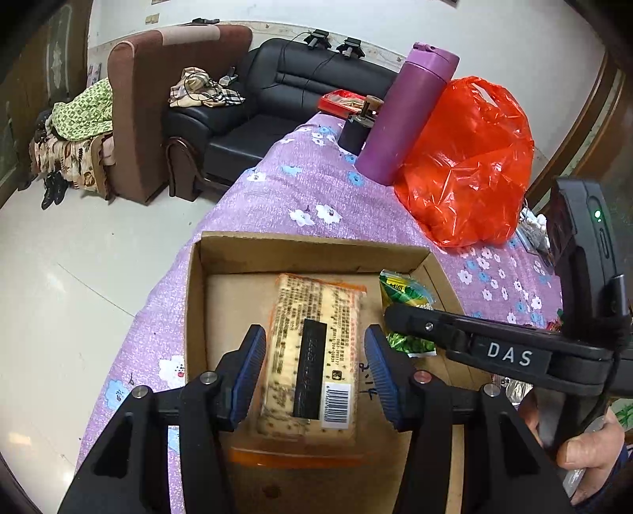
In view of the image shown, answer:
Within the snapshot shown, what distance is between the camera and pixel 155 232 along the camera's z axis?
3.390 ft

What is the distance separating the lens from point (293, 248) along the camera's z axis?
0.170 m

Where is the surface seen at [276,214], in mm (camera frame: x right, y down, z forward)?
(-37, -49, 222)

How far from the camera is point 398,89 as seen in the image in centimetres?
23.3

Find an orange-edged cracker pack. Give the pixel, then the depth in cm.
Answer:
[313,348], 13.8 cm

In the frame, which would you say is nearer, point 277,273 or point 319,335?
point 319,335

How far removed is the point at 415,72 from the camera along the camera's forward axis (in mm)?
207

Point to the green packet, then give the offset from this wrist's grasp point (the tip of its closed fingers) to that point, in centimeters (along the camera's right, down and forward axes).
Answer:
[404,294], offset (6.5, -1.4, 3.9)

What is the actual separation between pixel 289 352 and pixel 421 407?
8.6 centimetres

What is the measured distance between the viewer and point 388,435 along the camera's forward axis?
0.137 meters

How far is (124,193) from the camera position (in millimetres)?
1032

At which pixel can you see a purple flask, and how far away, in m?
(408,114), 0.249 m

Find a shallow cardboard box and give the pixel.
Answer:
(313, 247)

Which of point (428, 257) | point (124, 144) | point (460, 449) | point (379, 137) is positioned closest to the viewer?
point (460, 449)

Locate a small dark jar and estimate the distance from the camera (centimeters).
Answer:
(356, 126), 32.8 centimeters

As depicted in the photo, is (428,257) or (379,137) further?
(379,137)

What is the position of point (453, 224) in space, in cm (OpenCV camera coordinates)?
(17.0, -5.1, 26.4)

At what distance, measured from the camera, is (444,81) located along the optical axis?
0.208 metres

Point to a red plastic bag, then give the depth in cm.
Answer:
[471, 162], 25.6 cm

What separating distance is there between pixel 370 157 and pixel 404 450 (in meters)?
0.329

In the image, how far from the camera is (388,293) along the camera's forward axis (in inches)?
6.86

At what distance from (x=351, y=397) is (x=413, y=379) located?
69 mm

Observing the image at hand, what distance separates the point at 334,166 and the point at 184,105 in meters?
0.972
